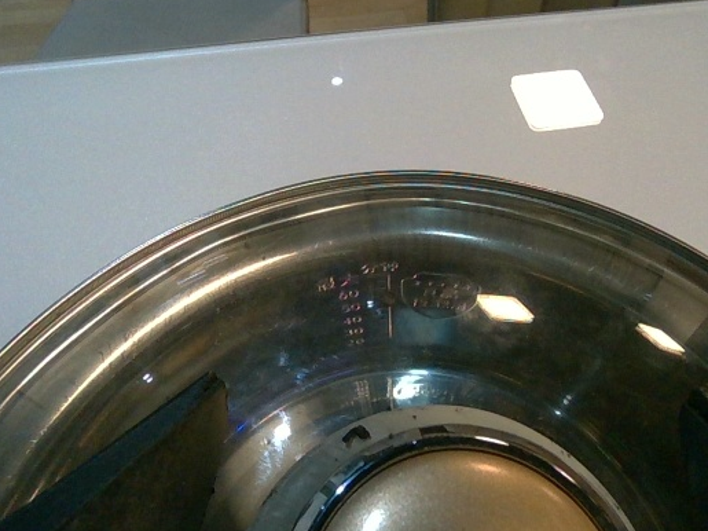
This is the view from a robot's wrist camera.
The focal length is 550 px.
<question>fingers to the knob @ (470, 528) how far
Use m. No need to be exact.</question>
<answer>0.03 m</answer>
